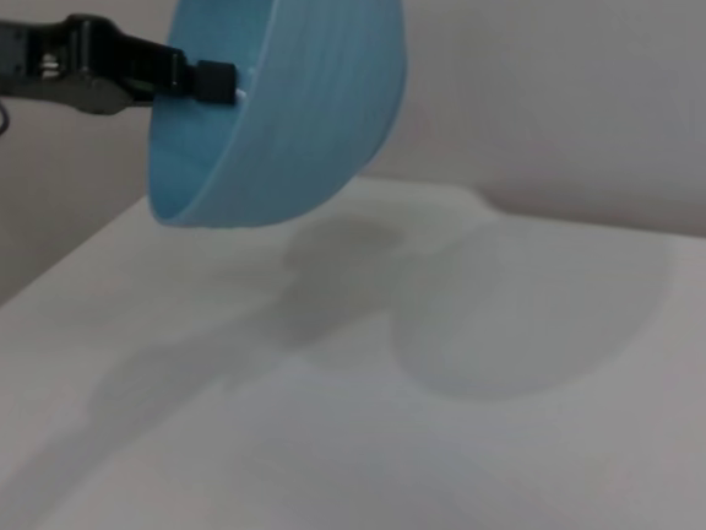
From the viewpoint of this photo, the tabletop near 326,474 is 38 cm away.
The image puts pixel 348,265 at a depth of 53 cm.
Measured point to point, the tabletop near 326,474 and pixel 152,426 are 15 cm apart.
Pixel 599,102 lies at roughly 43 cm from the camera.
